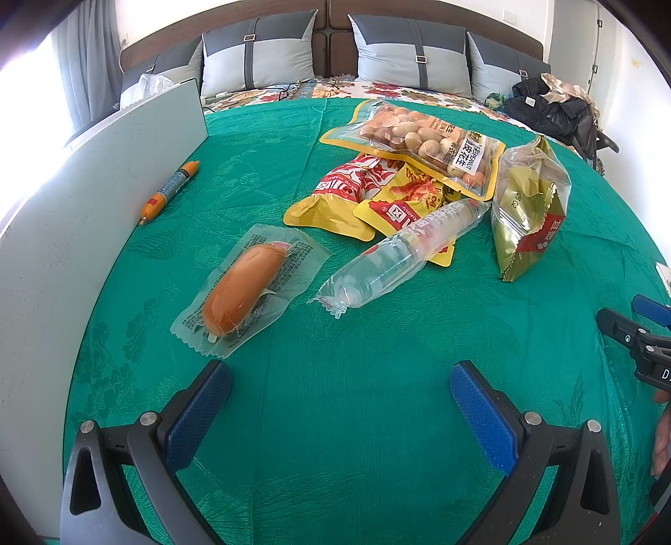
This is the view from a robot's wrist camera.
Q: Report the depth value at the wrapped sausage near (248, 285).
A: 12 centimeters
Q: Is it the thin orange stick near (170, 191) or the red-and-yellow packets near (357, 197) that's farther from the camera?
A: the thin orange stick
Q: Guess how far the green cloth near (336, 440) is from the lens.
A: 9 centimeters
